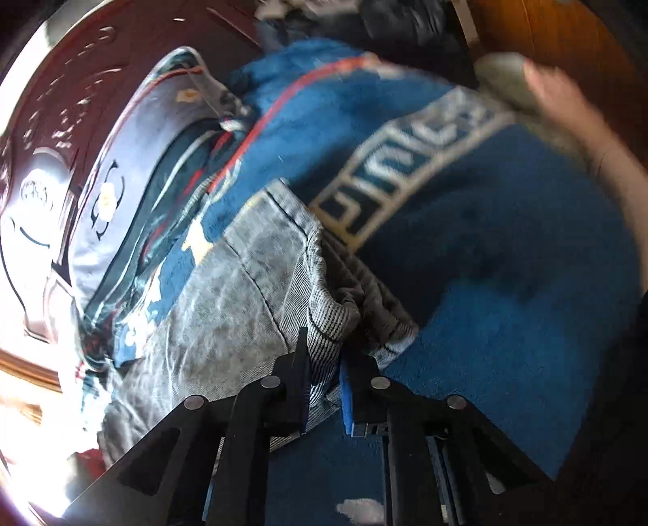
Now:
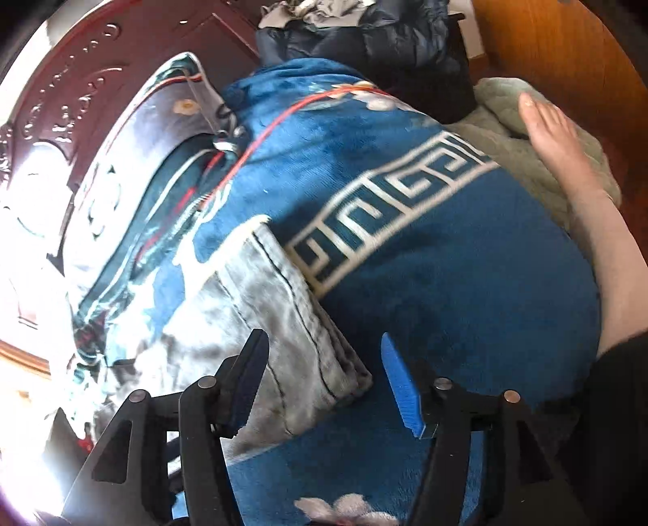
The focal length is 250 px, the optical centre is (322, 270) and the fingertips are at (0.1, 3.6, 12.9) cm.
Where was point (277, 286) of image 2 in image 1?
[289, 236]
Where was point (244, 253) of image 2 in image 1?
[253, 207]
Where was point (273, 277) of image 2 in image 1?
[285, 227]
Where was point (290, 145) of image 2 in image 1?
[302, 113]
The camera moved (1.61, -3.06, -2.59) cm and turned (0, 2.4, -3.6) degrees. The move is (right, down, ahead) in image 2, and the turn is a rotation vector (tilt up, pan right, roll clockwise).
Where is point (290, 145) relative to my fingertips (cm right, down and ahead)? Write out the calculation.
Same point in image 1: (302, 113)
Lens distortion: too large to triangulate
Depth ≈ 25.6 cm
Right of the camera ≈ -3.5 cm
Down from the camera ≈ -14.1 cm
From the fingertips = (right, down, depth) − fingertips = (-3.5, -14.1, 25.6) − (0.1, 3.6, 12.9) = (-3.6, -17.7, 12.7) cm
Between the fingers? no
